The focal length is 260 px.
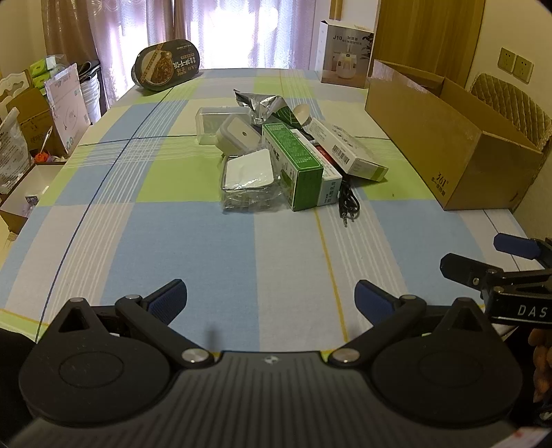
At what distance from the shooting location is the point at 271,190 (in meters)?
0.271

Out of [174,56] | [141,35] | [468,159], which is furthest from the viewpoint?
[141,35]

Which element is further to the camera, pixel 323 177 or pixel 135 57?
pixel 135 57

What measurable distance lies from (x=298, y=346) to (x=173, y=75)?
0.674m

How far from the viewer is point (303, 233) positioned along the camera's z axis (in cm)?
26.7

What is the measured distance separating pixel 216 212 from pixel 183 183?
72mm

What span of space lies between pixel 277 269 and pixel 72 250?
23.2 cm

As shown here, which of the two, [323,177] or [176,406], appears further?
[323,177]

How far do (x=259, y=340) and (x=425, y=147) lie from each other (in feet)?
1.158

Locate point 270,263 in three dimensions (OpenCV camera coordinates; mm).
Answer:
(-1, 40, 239)

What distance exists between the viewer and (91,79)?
1035 mm

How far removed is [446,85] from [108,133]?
760 millimetres

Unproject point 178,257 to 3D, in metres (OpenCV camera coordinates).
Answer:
(-0.090, 0.036, 0.237)

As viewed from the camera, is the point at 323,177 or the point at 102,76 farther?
the point at 102,76

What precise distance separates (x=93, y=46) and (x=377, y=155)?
1.767 metres

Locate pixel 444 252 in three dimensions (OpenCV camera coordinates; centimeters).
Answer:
(20.4, 3.8, 25.5)

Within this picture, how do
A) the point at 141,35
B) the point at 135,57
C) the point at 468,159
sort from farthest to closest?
1. the point at 135,57
2. the point at 141,35
3. the point at 468,159

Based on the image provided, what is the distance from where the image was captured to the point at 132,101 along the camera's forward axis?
517mm

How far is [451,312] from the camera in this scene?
0.233ft

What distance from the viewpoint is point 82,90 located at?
1009 mm

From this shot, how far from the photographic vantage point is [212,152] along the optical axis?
36.7 cm

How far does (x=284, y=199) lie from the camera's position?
0.988 feet

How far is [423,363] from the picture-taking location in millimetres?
50
